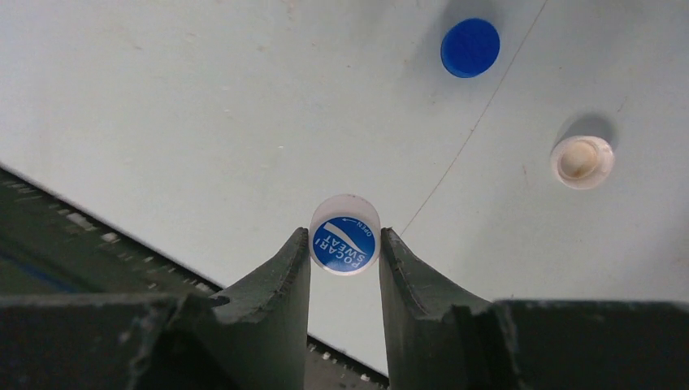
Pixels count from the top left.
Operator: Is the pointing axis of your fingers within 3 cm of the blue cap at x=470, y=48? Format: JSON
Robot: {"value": false}
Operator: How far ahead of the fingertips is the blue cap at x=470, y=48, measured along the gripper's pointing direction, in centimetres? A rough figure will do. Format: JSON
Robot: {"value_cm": 10}
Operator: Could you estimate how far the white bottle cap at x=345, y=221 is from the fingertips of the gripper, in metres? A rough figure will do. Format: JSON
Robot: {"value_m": 0.02}
